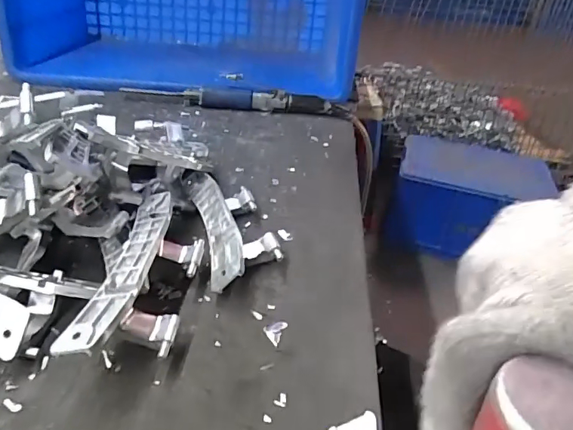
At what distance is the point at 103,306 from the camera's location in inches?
11.02

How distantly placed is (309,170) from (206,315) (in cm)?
25.7

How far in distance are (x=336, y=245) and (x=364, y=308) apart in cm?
8.3

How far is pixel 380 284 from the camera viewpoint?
154.4 centimetres

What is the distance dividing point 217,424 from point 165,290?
4.46 inches

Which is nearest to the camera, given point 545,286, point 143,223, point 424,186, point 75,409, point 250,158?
point 545,286

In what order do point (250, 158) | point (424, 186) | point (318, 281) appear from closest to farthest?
point (318, 281), point (250, 158), point (424, 186)

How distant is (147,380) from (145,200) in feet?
0.47

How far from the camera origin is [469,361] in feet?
0.53

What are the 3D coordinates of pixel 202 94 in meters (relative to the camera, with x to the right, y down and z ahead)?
(-0.125, -0.179, 0.656)

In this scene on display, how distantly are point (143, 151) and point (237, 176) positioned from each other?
155mm

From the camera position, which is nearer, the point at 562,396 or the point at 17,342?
the point at 562,396

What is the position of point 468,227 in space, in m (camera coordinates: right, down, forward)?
(0.639, 0.038, 1.664)

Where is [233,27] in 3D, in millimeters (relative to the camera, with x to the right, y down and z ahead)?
(-110, -389, 904)

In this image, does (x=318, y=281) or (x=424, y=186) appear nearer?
(x=318, y=281)

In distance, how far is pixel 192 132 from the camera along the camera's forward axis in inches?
23.32

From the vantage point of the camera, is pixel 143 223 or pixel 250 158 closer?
pixel 143 223

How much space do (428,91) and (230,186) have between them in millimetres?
2020

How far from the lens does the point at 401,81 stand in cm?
220.8

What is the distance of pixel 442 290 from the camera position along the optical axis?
1.52m

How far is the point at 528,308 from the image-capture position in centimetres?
16.7

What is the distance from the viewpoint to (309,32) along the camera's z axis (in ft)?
3.01

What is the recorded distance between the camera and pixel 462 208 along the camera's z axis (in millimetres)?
1670
